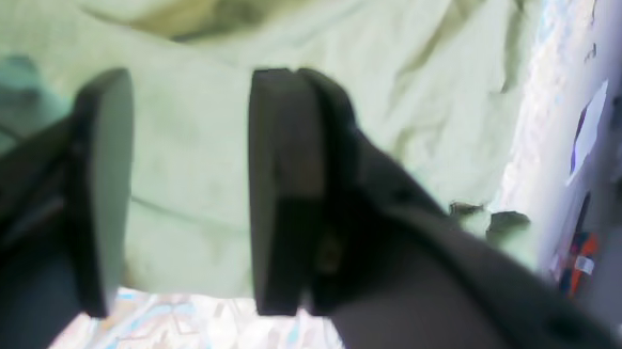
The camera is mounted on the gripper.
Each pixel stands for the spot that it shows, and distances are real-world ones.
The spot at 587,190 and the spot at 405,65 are 107 centimeters apart.
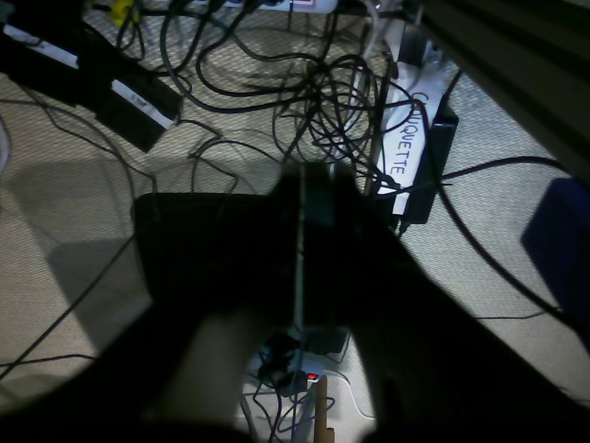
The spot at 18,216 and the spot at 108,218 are 16 centimeters apart.
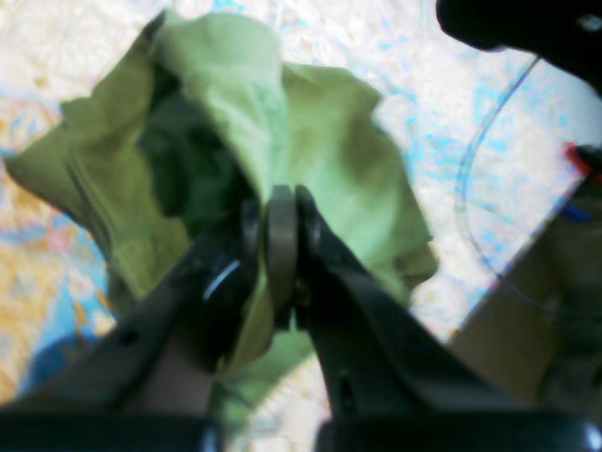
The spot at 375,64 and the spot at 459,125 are 14 centimeters apart.
